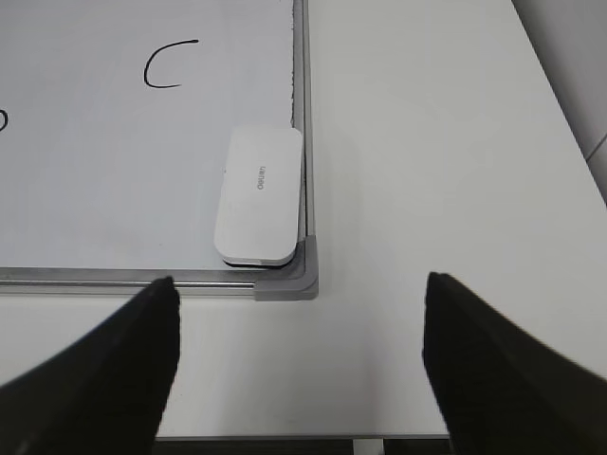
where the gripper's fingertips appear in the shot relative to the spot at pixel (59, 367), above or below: above
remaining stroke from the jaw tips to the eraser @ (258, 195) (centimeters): 24.5
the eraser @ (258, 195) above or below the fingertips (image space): above
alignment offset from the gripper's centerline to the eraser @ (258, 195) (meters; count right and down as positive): (-0.030, 0.070)
